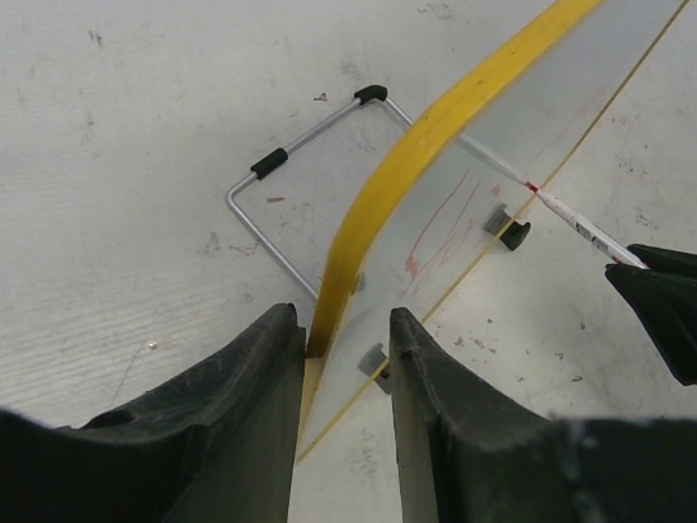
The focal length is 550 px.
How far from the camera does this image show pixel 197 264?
345mm

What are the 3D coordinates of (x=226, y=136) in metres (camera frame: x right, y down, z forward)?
(-0.083, -0.085, 0.374)

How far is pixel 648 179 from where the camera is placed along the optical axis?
534 mm

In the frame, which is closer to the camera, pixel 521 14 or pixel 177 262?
pixel 177 262

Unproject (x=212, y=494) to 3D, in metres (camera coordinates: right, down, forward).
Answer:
(-0.016, 0.028, 0.067)

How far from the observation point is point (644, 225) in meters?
0.52

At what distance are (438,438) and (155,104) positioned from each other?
350mm

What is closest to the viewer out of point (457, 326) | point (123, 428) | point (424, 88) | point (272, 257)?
point (123, 428)

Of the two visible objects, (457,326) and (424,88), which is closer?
(457,326)

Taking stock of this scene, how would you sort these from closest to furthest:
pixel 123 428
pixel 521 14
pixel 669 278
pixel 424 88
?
pixel 123 428 < pixel 669 278 < pixel 424 88 < pixel 521 14

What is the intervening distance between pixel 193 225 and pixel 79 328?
9.0 centimetres

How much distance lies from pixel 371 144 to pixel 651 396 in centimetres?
32.2

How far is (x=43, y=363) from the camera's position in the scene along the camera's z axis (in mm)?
301

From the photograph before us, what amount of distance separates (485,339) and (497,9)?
1.030 feet

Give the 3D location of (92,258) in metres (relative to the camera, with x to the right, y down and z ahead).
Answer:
(-0.150, -0.002, 0.323)

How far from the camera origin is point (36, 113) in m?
0.33

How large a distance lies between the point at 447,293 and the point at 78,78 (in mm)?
287

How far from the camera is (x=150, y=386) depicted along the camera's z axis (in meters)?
0.32

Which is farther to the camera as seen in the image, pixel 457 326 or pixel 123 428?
pixel 457 326

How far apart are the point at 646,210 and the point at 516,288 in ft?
0.62

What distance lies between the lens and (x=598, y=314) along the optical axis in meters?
0.47

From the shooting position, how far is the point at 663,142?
55.8 cm

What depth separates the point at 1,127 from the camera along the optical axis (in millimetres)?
322
